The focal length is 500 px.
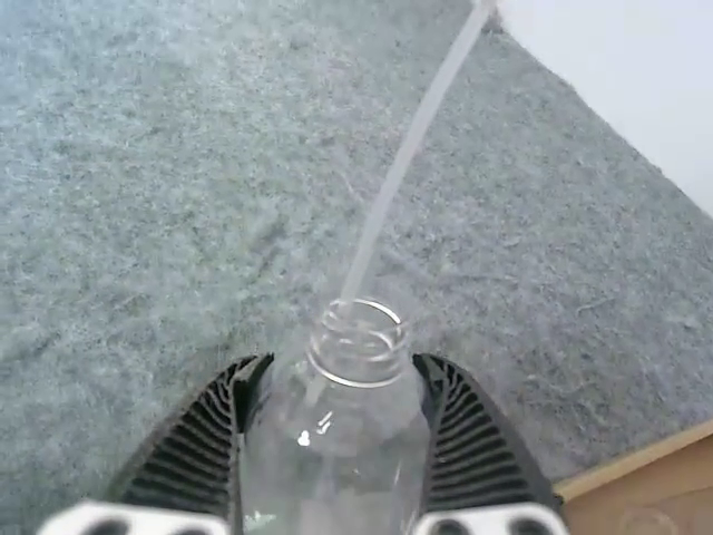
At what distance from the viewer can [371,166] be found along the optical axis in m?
0.313

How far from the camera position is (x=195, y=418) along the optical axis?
9.6cm

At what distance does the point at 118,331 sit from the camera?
0.756ft

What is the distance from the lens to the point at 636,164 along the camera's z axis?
0.375 m

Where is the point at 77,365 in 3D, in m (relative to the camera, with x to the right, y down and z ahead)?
(-0.126, 0.042, 0.219)

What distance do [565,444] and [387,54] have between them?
0.291 metres

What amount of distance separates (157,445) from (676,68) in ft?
1.341

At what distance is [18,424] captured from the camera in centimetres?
20.4

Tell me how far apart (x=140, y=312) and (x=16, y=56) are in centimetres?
19.2

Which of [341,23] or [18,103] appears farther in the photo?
[341,23]

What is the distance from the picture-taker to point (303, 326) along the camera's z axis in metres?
0.250

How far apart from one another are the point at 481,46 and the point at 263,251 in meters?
0.269

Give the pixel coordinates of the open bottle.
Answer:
[333,446]

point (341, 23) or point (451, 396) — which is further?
point (341, 23)

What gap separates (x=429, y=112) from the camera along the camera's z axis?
35.0 cm

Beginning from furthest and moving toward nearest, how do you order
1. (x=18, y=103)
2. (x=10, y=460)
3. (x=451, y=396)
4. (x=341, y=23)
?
(x=341, y=23) > (x=18, y=103) > (x=10, y=460) > (x=451, y=396)

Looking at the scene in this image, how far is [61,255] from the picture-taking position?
0.796 feet

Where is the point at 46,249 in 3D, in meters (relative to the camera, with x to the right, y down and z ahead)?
(-0.154, -0.009, 0.243)
